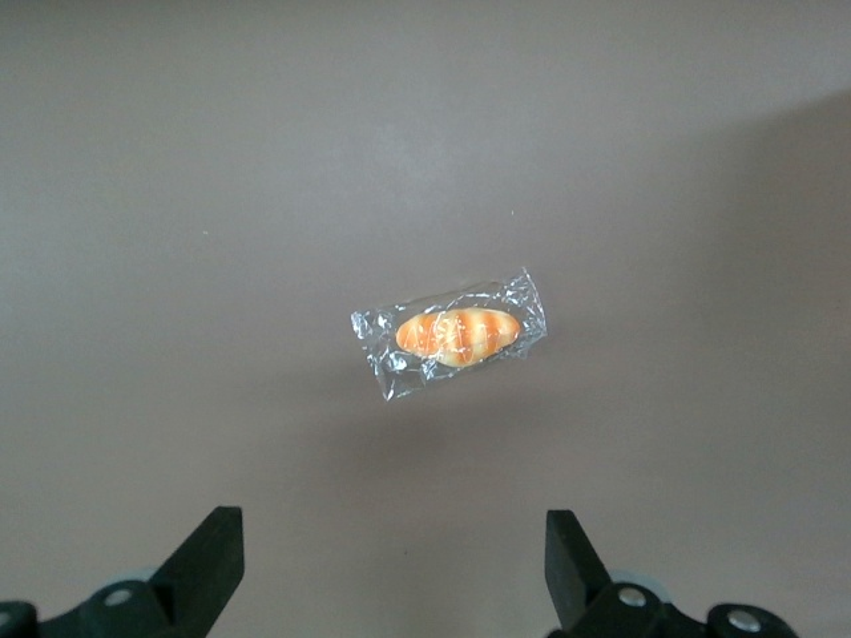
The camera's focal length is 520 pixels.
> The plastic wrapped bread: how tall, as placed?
2.4 centimeters.
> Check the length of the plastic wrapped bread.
19.9 centimeters.
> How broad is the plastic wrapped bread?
8.5 centimeters.
